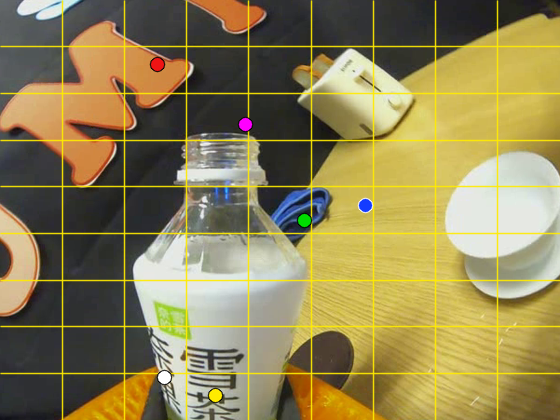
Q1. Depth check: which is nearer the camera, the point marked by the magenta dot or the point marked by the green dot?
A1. point marked by the green dot

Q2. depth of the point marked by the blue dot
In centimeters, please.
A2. 40.3

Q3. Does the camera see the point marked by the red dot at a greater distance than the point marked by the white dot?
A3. yes

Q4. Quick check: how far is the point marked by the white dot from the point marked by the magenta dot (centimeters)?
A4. 57.2

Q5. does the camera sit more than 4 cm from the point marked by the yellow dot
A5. yes

